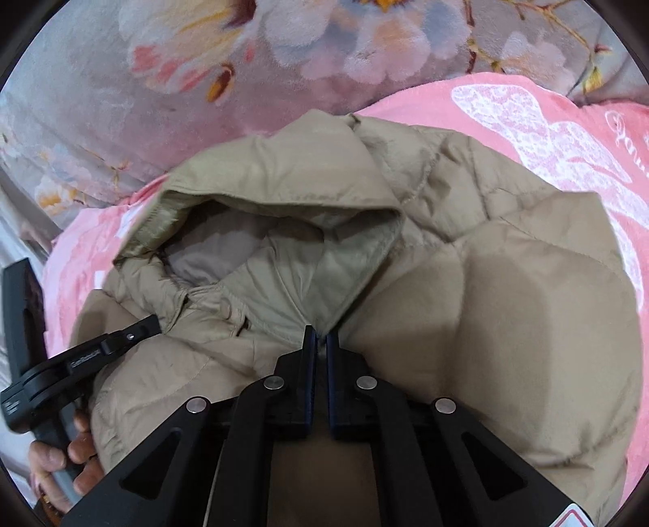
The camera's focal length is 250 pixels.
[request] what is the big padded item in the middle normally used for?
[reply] it's worn over other clothes to keep warm.
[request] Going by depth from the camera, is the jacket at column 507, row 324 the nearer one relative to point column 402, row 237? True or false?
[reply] True
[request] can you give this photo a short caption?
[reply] gripper reaching for clothing on a bed
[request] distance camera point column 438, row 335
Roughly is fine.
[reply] Point column 438, row 335 sits about 3in away.
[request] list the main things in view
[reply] puffer jacket, pink patterned fabric, floral fabric, black grippers, a hand
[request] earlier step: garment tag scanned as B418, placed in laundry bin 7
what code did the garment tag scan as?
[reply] B418
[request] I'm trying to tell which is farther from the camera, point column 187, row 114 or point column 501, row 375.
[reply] I think point column 187, row 114.
